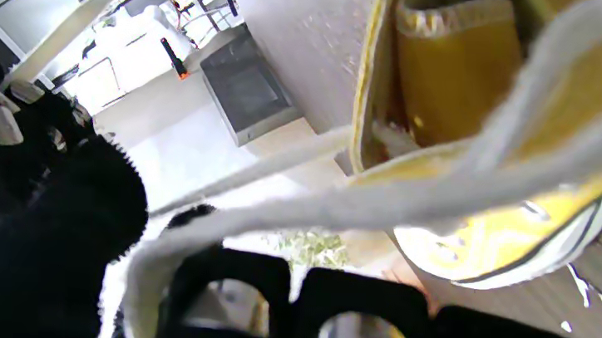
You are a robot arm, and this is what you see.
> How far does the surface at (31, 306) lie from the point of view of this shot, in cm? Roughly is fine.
Looks like 6 centimetres.
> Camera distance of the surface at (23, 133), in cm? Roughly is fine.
It's about 15 centimetres away.
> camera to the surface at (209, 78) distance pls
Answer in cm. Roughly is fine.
85 centimetres, roughly.
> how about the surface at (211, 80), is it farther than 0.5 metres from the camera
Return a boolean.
True
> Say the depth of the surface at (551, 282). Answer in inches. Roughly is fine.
About 9 inches.
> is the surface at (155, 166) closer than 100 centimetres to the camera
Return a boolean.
True
